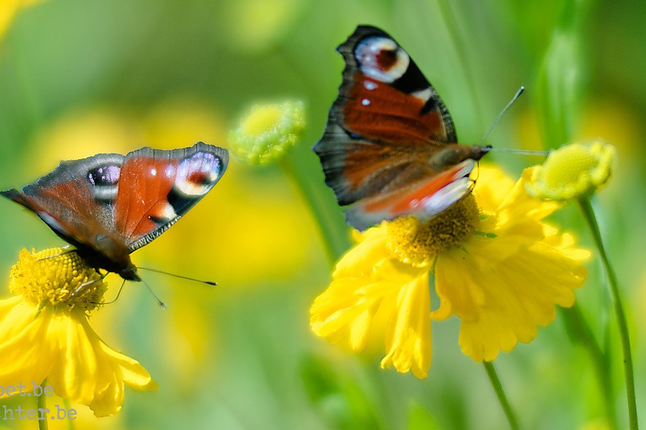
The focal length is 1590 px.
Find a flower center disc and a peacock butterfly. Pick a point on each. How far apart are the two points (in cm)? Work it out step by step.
Flower center disc: at (56, 280), depth ≈ 27.7 cm
Peacock butterfly: at (122, 199), depth ≈ 27.4 cm
Difference across the image ≈ 1.9 cm
Depth difference = 27.7 - 27.4 = 0.3 cm
Distance = sqrt(difference across the image^2 + depth difference^2) = sqrt(1.9^2 + 0.3^2) = 1.9 cm
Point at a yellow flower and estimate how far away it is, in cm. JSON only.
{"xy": [465, 275], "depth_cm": 26.4}
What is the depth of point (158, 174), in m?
0.273
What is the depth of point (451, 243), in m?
0.268
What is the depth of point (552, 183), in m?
0.247
